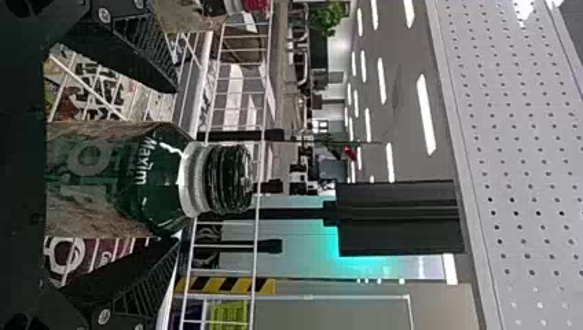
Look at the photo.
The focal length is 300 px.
From the camera's viewpoint, the closer of pixel (294, 260) and pixel (567, 90) is pixel (567, 90).
Between pixel (498, 59) and pixel (418, 315), the greater distance from the camera belongs to pixel (418, 315).
Pixel (475, 157) and pixel (356, 224) differ in depth, and the closer of them is pixel (475, 157).
